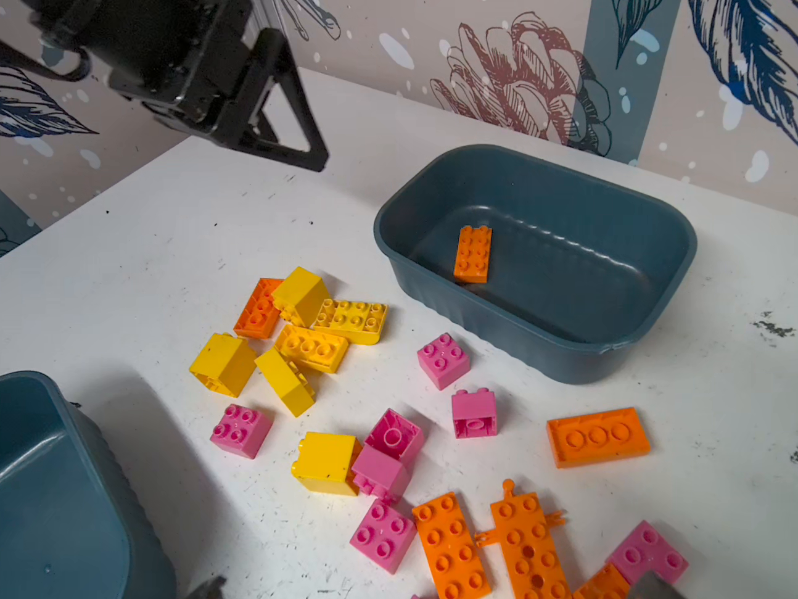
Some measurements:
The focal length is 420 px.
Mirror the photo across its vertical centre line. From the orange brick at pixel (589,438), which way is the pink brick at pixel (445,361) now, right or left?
Right.
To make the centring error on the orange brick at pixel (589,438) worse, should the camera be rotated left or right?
Left.
